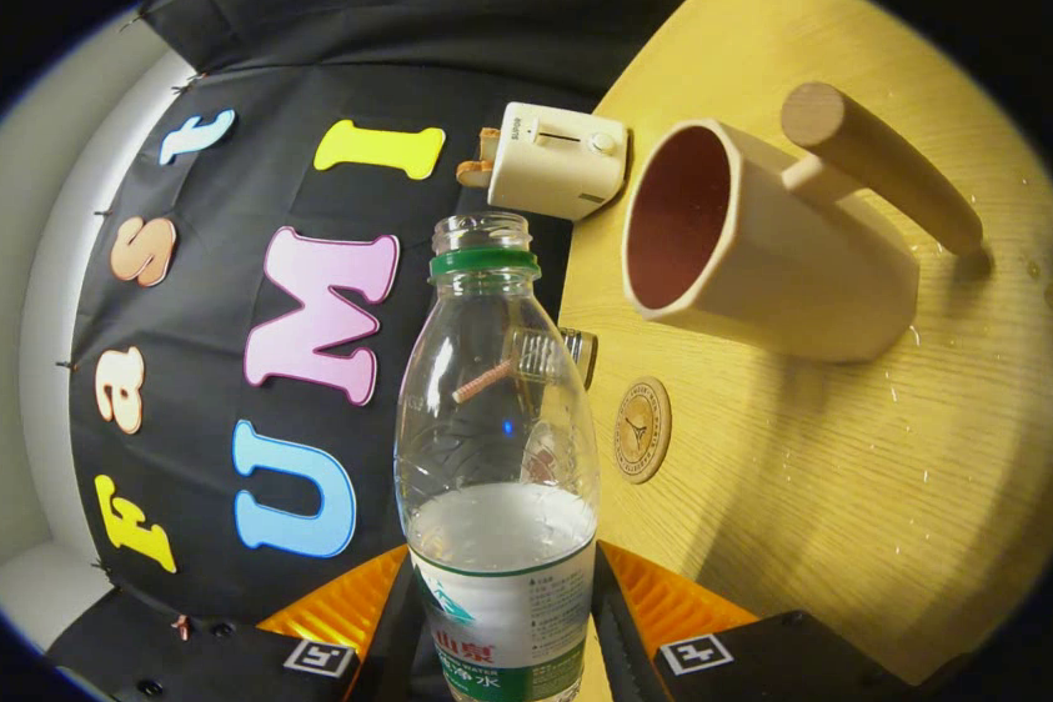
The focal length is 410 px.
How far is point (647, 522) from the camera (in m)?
0.32
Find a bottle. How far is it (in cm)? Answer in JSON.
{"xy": [499, 465], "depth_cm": 10.2}
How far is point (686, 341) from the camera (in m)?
0.33
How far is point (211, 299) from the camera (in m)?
0.69
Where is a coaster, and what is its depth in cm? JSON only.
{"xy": [641, 429], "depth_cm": 35.8}
